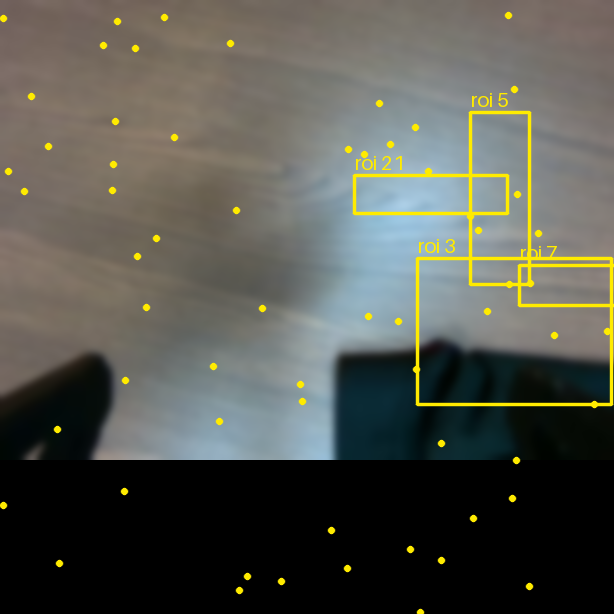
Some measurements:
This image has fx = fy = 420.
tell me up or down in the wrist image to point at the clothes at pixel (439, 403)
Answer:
down
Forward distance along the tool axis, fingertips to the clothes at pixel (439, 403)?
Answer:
19.0 cm
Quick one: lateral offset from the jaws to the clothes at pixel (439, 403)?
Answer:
right: 11.3 cm
